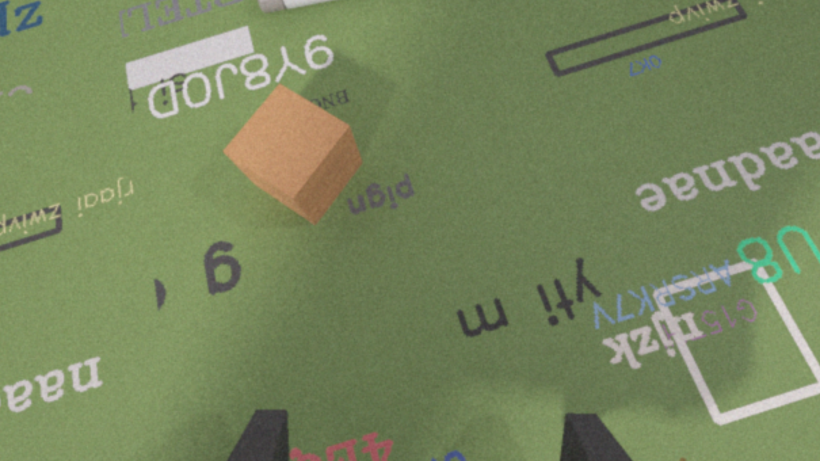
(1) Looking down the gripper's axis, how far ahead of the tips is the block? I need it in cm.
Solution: 4.3
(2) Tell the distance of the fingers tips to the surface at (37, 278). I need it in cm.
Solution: 14.8
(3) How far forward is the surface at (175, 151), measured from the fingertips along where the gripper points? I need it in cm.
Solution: 8.0
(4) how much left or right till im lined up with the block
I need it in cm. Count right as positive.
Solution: -3.7
